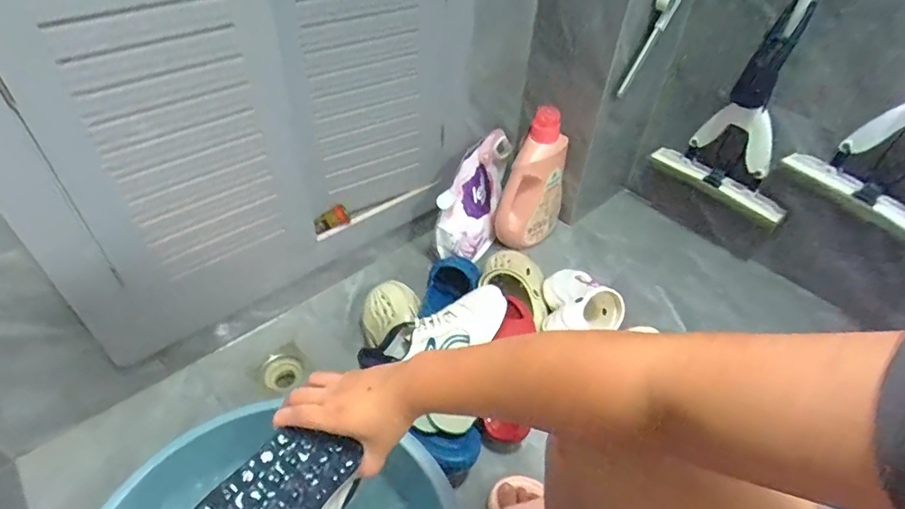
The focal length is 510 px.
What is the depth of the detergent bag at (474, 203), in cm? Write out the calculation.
Edge pixels: (496, 128), (469, 260)
Actual span ≈ 30.3 cm
Span in the image = √((496 - 469)² + (260 - 128)²) = 135 px
Depth = focal length · actual span / span in the image = 510 · 30.3 / 135 = 114.5 cm
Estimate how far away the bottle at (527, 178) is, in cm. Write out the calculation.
Edge pixels: (558, 110), (510, 248)
Actual span ≈ 32.2 cm
Span in the image = √((558 - 510)² + (248 - 110)²) = 146 px
Depth = focal length · actual span / span in the image = 510 · 32.2 / 146 = 112.5 cm
